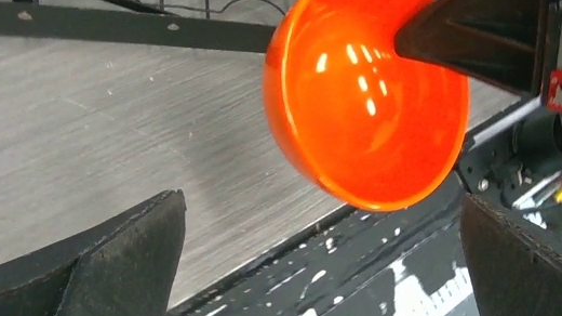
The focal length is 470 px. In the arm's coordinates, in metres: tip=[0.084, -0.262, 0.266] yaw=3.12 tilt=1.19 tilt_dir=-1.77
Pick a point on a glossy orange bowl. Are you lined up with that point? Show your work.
Glossy orange bowl: pixel (364, 106)
Where the gripper would land if lowered vertically: (197, 255)
Offset right in the picture ≈ 0.053 m
Offset up in the picture ≈ 0.067 m
Picture right, in the arm's axes = (cos(yaw), sin(yaw)) = (cos(3.12), sin(3.12)) = (-1.000, 0.022)
Picture up, in the arm's axes = (-sin(yaw), cos(yaw)) = (-0.022, -1.000)
Move = offset right × picture right + offset up × picture up = 0.053 × (-1.000, 0.022) + 0.067 × (-0.022, -1.000) = (-0.054, -0.066) m
New position = tip + move = (0.084, -0.262) + (-0.054, -0.066) = (0.030, -0.328) m
Length of the move = √((-0.054)² + (-0.066)²) = 0.085 m
Lined up (within 0.02 m)? 0.085 ≥ 0.02, so no
